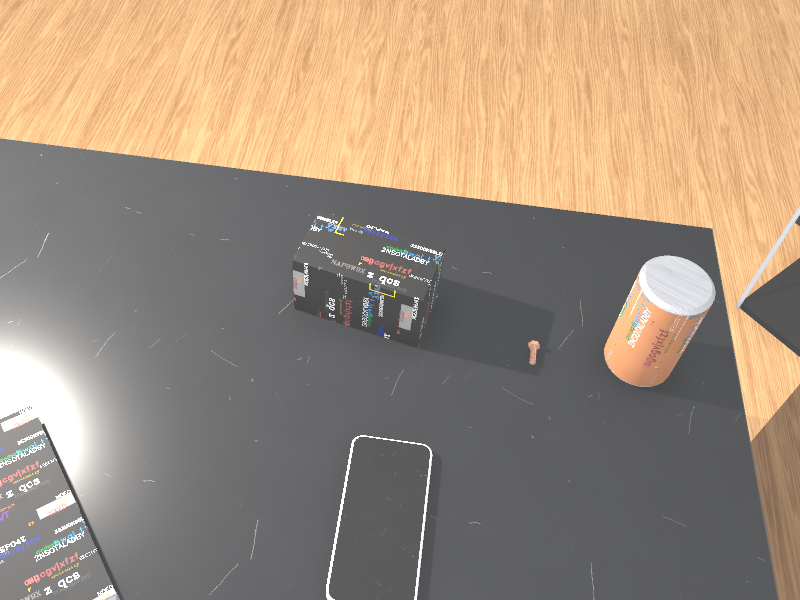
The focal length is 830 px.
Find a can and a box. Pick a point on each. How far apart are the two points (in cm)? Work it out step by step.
Can: pixel (658, 320), depth ≈ 71.1 cm
Box: pixel (367, 278), depth ≈ 75.1 cm
Gap across the image ≈ 25.3 cm
Depth gap = 75.1 - 71.1 = 4.0 cm
Straight-line distance = sqrt(gap across the image^2 + depth gap^2) = sqrt(25.3^2 + 4.0^2) = 25.6 cm
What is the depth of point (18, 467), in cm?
67.8
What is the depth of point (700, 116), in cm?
228.6
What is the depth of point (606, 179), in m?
2.101
